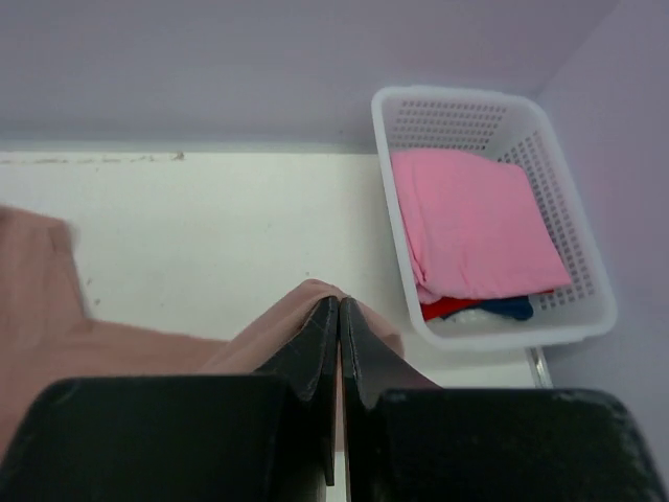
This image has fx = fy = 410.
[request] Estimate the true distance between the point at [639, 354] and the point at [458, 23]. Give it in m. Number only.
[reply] 0.431
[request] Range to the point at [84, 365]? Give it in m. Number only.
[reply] 0.438
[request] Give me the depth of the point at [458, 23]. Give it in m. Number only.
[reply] 0.465
